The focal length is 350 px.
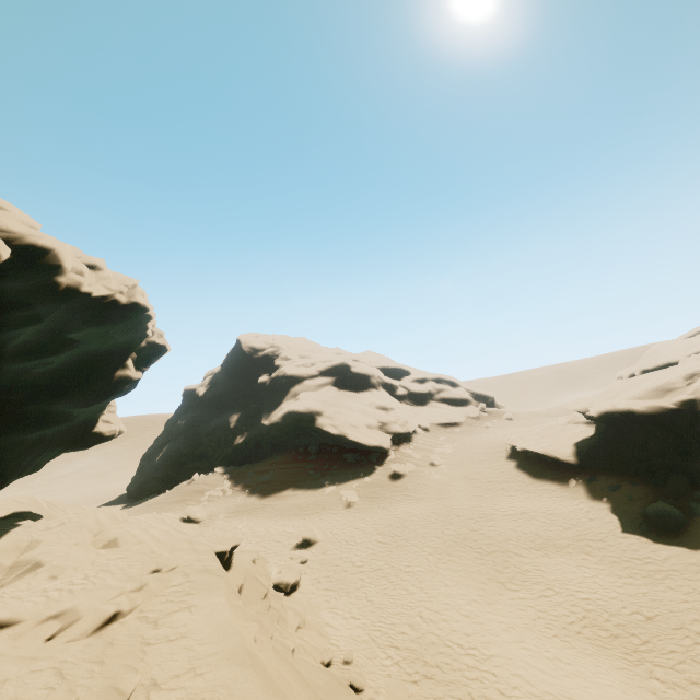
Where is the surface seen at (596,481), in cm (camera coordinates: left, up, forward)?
(-1659, -887, 2355)

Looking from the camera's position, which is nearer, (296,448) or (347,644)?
(347,644)

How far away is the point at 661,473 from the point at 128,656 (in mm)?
26791

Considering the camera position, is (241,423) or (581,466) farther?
(241,423)

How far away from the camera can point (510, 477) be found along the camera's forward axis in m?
28.2

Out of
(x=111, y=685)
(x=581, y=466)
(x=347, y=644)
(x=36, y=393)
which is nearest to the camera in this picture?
(x=111, y=685)

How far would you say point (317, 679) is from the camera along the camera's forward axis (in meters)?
10.3

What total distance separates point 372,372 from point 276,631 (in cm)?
3722

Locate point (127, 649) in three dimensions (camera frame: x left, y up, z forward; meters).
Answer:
(3.97, -5.34, 6.24)

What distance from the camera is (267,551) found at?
22.4 meters

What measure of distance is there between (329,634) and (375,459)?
2124 centimetres

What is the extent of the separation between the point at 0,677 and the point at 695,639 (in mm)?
19546

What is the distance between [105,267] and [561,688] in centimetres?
1882

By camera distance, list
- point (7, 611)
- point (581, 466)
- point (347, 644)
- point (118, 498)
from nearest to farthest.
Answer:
point (7, 611)
point (347, 644)
point (581, 466)
point (118, 498)

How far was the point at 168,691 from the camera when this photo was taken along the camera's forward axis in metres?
5.18

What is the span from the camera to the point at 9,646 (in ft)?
21.9

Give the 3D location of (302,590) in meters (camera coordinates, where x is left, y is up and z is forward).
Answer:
(2.32, -11.69, 17.05)

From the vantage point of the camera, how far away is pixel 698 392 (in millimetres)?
19594

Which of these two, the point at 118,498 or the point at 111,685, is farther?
the point at 118,498

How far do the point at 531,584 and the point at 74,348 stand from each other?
69.0 feet

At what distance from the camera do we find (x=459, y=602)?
1501cm

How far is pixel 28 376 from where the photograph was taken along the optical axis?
11.1 metres

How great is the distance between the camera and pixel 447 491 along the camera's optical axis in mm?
27859
